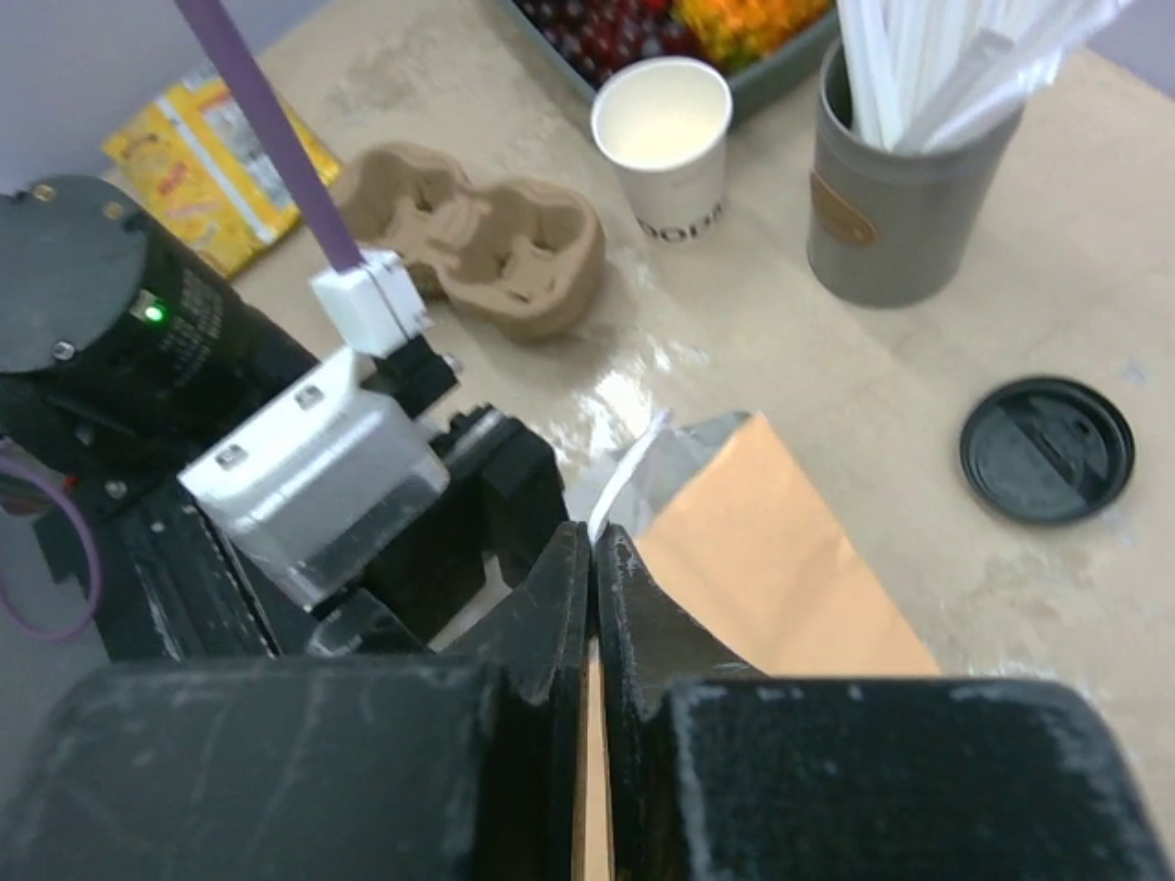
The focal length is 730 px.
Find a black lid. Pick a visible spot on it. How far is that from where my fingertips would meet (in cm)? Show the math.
Where the fingertips would meet: pixel (595, 538), depth ≈ 14.9 cm
Black lid: pixel (1047, 448), depth ≈ 43.9 cm
Ahead = object depth − fingertip depth = 43.9 − 14.9 = 29.0 cm
Right of the fingertips ≈ 27.5 cm
Down from the fingertips ≈ -2.0 cm
Total distance = √(ahead² + right² + down²) = √(29.0² + 27.5² + (-2.0)²) = 40.0 cm
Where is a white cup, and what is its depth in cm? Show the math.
Position in the image: (663, 111)
Edge pixels: (661, 59), (661, 241)
Apparent size = 241 − 59 = 182 px
Real size ≈ 11.8 cm
Distance = focal length × real size / apparent size = 730 × 11.8 / 182 = 47.3 cm
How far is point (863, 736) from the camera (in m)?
0.03
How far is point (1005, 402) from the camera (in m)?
0.45
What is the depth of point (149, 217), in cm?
18.2
